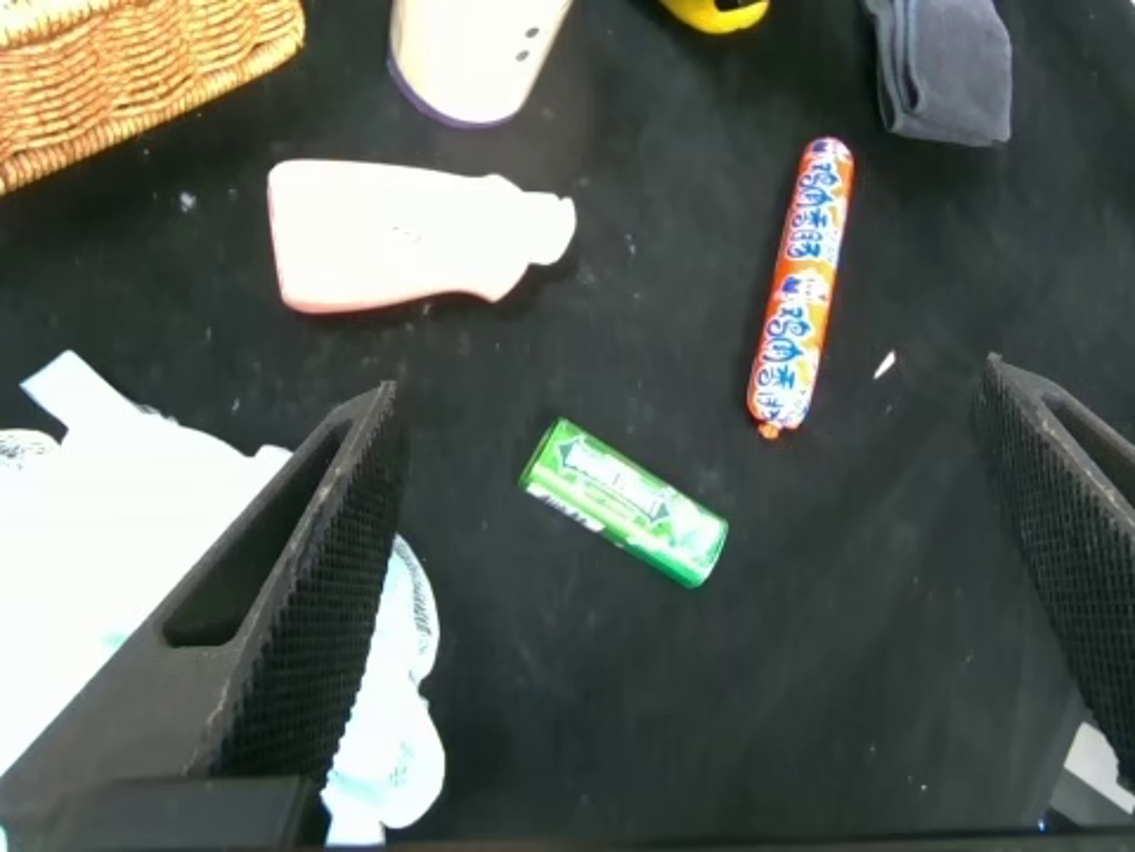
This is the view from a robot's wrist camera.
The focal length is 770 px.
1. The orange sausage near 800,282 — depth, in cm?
Around 35.2 centimeters.
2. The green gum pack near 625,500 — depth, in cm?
Around 29.0 centimeters.
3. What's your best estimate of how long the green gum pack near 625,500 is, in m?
Probably 0.082 meters.
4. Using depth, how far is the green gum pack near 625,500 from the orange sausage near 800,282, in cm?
My estimate is 13.8 centimeters.
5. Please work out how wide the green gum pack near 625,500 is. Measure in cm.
Somewhere near 2.8 centimeters.
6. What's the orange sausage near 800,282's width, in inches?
I'd put it at 1.2 inches.
